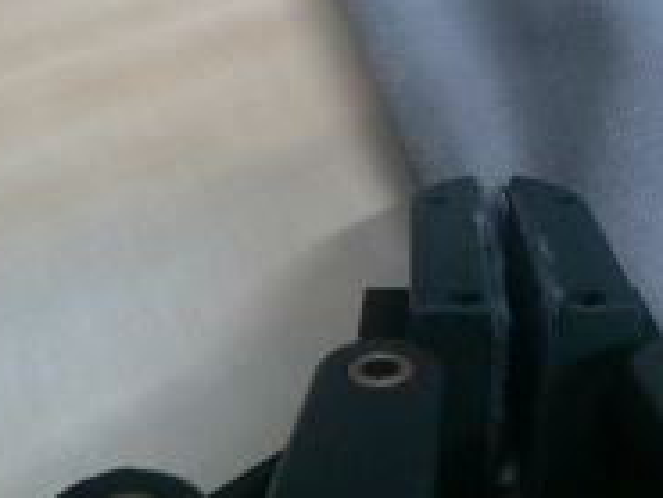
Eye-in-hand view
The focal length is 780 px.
In the depth comparison of pixel <109, 77> and pixel <514, 449>, the closer one is pixel <514, 449>.
Along the camera's viewing axis, pixel <636, 116> is 10.8 cm out.
Looking through the camera, pixel <134, 388> is about 11.1 cm away.
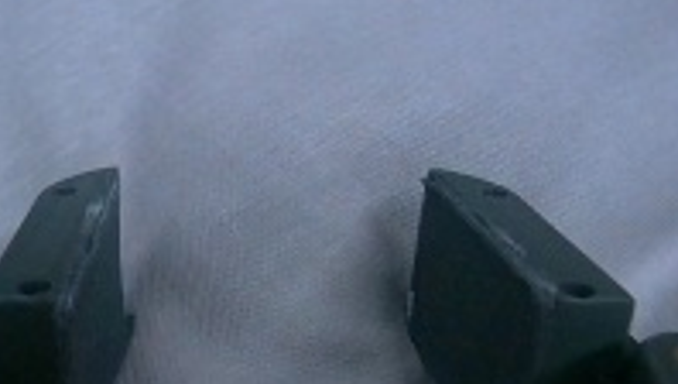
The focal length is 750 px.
Along the camera's viewing axis, the cloth located at <299, 36> is 12.5 cm out.
Looking through the camera, pixel <600, 341> is about 7.5 cm away.
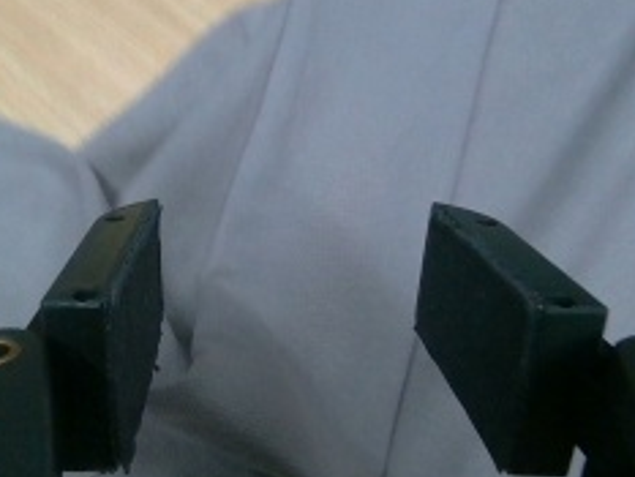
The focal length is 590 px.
Along the camera's viewing axis, pixel <173, 399> is 16.0 cm out.
Looking through the camera, the fabric located at <312, 252> is about 18.9 cm away.
